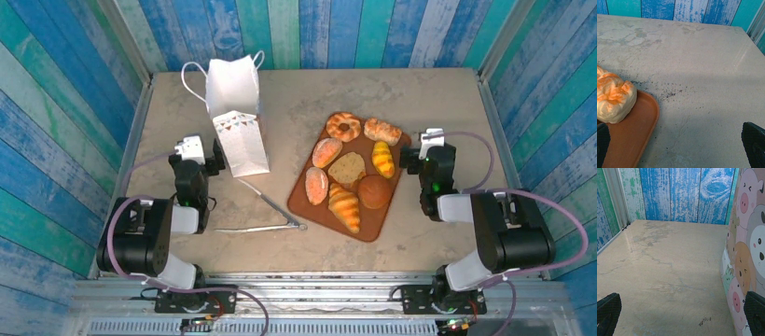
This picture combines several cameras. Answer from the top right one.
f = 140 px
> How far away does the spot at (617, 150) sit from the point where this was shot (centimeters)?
15 centimeters
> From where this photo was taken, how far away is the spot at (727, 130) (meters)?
0.20 meters
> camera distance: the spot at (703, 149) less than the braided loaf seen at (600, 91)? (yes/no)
no
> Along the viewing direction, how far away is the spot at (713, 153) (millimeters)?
172 millimeters
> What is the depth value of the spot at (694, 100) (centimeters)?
22 centimeters
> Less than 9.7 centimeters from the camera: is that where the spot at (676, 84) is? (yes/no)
no
